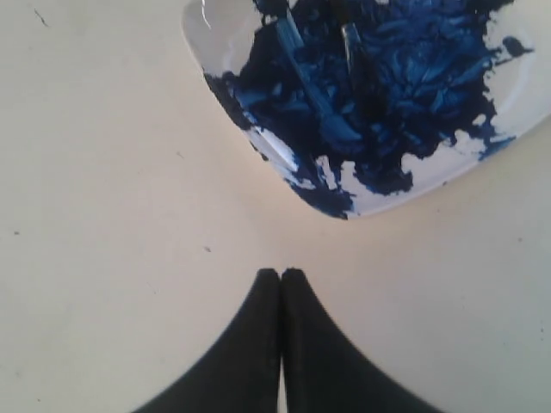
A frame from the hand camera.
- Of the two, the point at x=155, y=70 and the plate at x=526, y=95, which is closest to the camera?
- It's the plate at x=526, y=95.
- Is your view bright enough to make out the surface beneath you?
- Yes, the view is bright enough to see the pale surface clearly.
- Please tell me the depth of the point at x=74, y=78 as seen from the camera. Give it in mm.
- Around 349 mm.
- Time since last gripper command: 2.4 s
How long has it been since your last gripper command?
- It has been 2.4 s since my last gripper command.
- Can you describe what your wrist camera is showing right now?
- I see a white dish-like object covered in patches of dark blue, lying on a pale surface with a few small dark specks. There are narrow, elongated shapes among the blue. A dark, pointed shape, probably my gripper, comes in from the bottom edge.
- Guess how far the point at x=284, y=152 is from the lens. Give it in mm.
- It's about 290 mm away.
